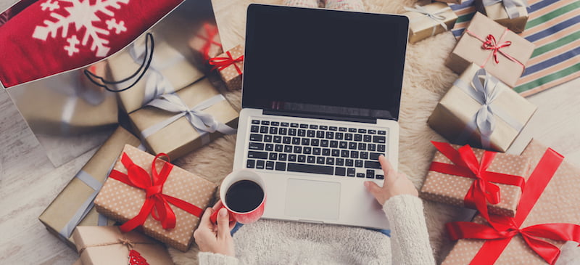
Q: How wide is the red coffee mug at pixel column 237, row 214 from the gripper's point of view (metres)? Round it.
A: approximately 0.08m
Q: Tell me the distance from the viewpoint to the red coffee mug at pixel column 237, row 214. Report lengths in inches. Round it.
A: approximately 35in
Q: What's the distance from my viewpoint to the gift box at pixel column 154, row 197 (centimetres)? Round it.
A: approximately 104cm
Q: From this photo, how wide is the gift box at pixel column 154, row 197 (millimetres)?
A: approximately 202mm
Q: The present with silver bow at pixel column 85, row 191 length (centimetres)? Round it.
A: approximately 26cm
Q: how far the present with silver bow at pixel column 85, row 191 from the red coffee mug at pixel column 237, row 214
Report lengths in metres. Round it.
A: approximately 0.41m
